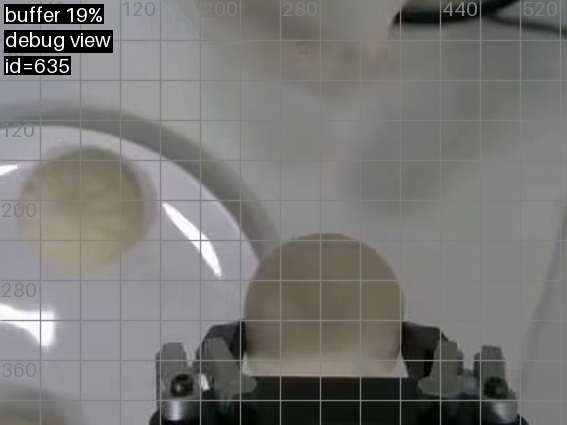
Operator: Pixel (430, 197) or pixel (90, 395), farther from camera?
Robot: pixel (430, 197)
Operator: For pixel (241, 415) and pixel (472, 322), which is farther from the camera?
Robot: pixel (472, 322)
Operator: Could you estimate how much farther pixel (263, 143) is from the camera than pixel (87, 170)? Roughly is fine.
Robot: about 3 inches
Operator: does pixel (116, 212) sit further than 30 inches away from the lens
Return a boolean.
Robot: false
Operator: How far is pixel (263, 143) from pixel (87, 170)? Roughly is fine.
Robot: about 5 inches
